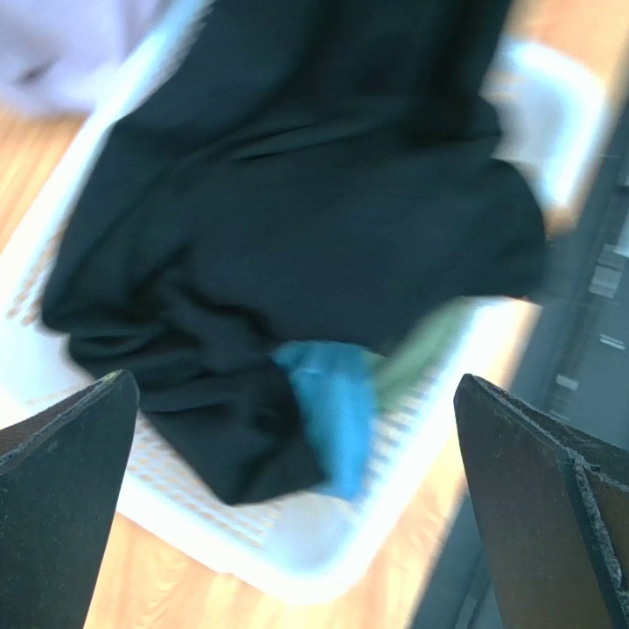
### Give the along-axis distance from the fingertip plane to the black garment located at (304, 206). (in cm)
13.8 cm.

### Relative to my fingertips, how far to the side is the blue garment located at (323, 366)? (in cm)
1.4 cm to the right.

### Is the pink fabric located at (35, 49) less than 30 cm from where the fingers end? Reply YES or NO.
NO.

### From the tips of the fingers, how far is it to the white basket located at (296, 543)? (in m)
0.196 m.

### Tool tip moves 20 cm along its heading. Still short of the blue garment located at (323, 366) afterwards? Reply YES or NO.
NO.

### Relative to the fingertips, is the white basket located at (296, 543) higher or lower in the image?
Lower.

